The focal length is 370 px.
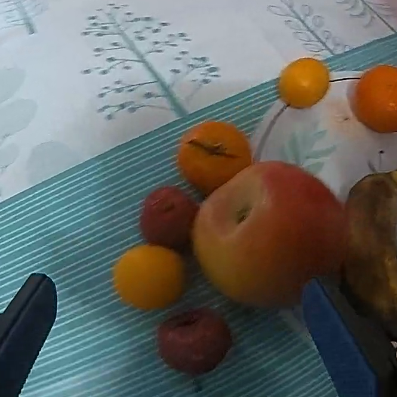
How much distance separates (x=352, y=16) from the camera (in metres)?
0.265

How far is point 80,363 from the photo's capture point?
172 mm

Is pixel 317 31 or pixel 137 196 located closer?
pixel 137 196

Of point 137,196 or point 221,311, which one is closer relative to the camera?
point 221,311

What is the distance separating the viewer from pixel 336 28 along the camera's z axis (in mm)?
259

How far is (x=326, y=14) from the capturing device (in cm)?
26.4

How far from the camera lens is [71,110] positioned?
22.4 centimetres

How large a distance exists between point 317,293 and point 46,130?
18.9 cm

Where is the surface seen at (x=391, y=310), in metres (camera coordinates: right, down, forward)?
(0.089, 0.052, 0.147)

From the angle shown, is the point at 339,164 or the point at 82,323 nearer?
the point at 82,323

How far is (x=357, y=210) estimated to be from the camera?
0.178m

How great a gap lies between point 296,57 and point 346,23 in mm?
69

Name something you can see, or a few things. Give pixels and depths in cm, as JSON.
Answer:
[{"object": "small dark red fruit", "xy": [194, 339], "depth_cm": 15.4}, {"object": "small yellow-orange fruit", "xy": [148, 277], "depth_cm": 16.2}, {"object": "large apple", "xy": [267, 232], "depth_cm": 13.9}]

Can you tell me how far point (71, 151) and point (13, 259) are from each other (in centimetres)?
7.4

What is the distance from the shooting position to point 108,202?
0.203m

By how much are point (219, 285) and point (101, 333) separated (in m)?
0.073

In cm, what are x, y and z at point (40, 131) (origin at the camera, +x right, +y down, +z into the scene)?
(-10.2, -4.3, 21.8)

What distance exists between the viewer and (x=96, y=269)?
190mm
